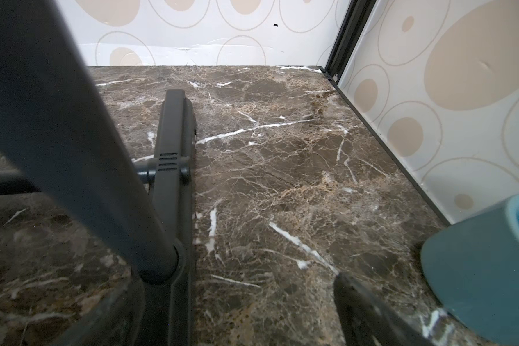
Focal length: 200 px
1. How far do the fingertips need to slide left or right to match up with the blue cup (cm)? A rough figure will do. Don't use digits.
Right sixteen centimetres.
